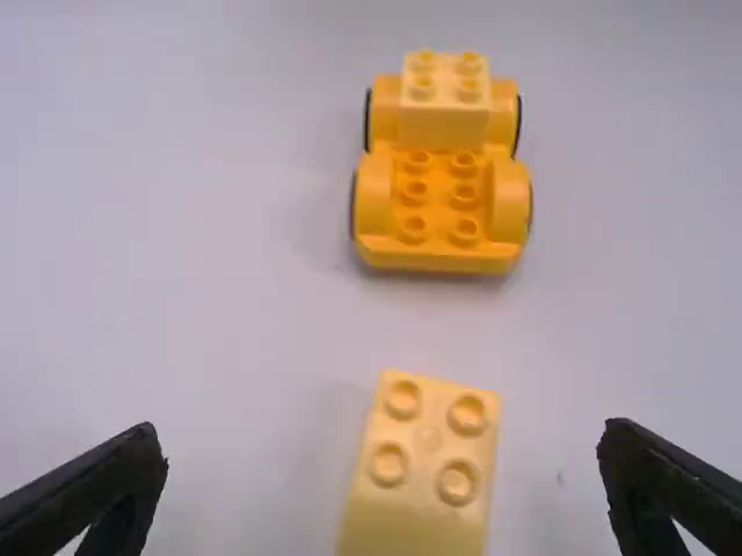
Question: Where along the depth axis is the pale yellow block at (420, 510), counting from the camera, in inches?
Answer: Roughly 3.8 in

Question: pointing at the pale yellow block: required horizontal and vertical move
Give it in inches.
Answer: Right 0.3 in / down 0.6 in

